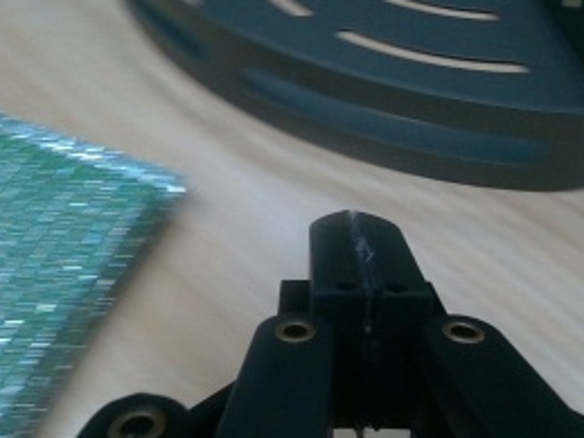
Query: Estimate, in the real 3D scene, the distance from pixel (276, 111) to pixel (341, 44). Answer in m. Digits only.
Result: 0.063
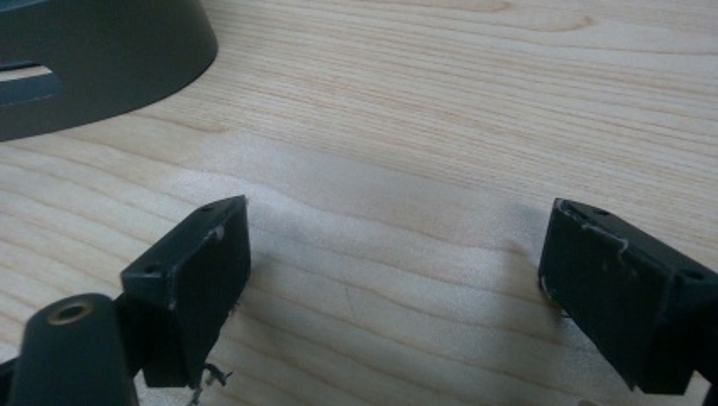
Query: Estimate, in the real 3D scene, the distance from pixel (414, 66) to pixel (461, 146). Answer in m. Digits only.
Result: 0.039
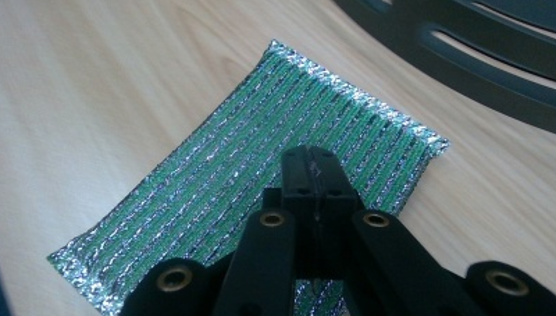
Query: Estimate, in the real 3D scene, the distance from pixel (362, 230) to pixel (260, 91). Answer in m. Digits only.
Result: 0.098
